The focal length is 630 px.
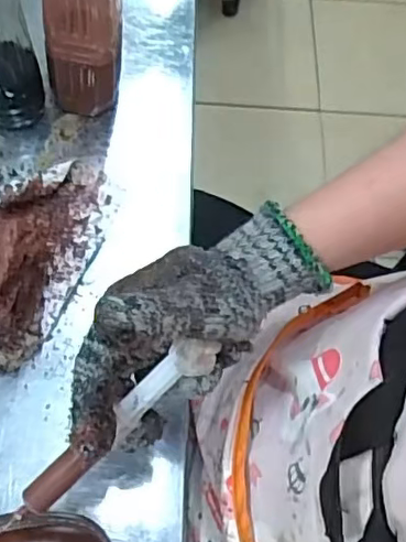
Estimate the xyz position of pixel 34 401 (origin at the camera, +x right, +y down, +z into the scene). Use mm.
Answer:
(-123, 96, 450)

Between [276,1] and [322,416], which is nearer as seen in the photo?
[322,416]

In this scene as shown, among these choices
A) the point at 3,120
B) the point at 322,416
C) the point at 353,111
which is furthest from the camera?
the point at 353,111

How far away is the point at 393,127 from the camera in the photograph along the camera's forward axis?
1.58m

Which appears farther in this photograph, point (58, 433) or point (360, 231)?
point (58, 433)

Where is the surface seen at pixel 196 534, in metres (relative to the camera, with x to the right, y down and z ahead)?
(-0.005, 0.185, 0.444)

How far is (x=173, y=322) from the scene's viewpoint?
31.2 centimetres

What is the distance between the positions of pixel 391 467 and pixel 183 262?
0.14 metres

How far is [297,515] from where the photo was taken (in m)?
0.33

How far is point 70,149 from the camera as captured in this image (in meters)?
0.55

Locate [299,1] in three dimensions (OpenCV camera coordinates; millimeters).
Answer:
(252, -711, 1697)

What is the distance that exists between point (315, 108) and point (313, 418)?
4.338 ft

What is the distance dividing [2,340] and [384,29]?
5.081 feet

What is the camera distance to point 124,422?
34.8 cm

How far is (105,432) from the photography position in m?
0.33

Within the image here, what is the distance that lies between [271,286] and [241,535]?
0.14 metres

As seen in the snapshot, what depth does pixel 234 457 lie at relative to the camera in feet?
1.24

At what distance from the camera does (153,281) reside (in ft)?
1.11

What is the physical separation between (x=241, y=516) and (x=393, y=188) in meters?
0.20

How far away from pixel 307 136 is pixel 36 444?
1.29 metres

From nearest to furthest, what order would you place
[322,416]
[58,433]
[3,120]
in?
[322,416]
[58,433]
[3,120]

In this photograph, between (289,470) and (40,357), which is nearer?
(289,470)

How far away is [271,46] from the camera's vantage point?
5.430ft
